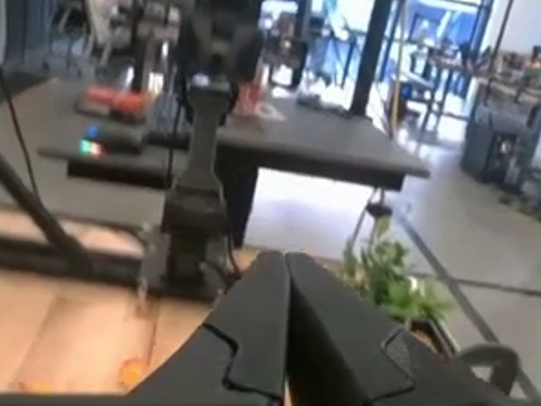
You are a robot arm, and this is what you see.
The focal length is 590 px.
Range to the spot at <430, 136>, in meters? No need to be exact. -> 5.22m
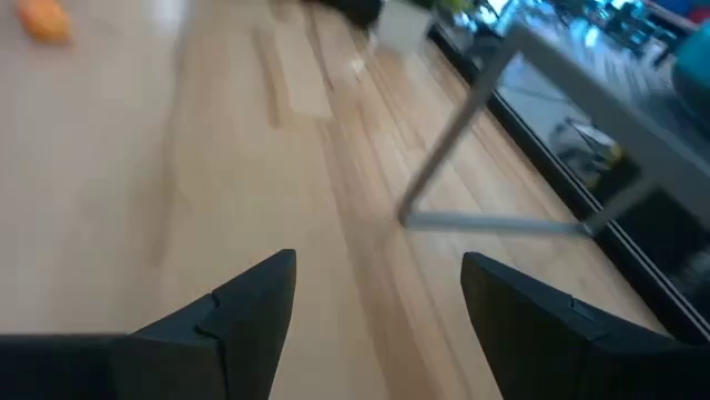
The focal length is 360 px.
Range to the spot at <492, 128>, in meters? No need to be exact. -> 0.46m
